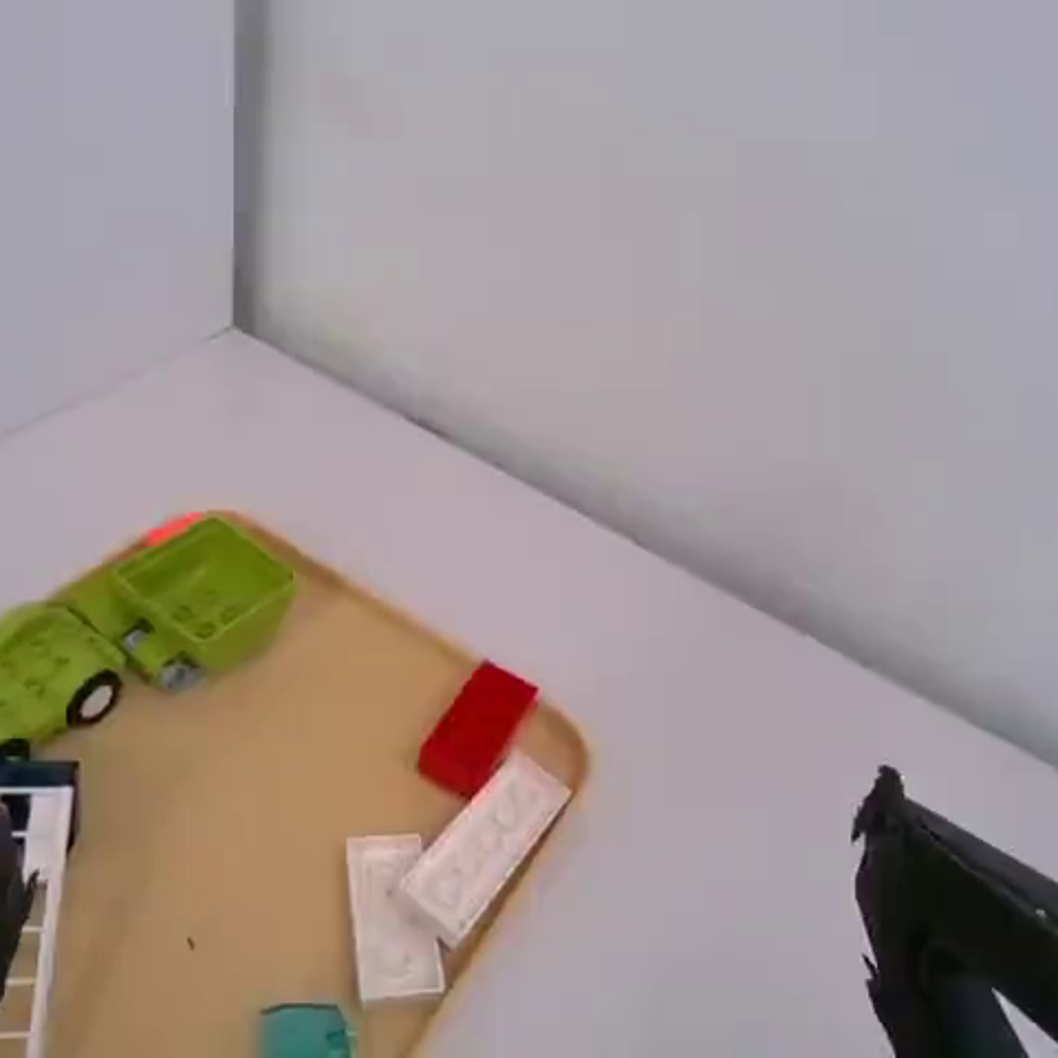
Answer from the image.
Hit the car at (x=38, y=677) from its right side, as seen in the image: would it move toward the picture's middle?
no
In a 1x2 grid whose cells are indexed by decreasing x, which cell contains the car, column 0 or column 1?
column 1
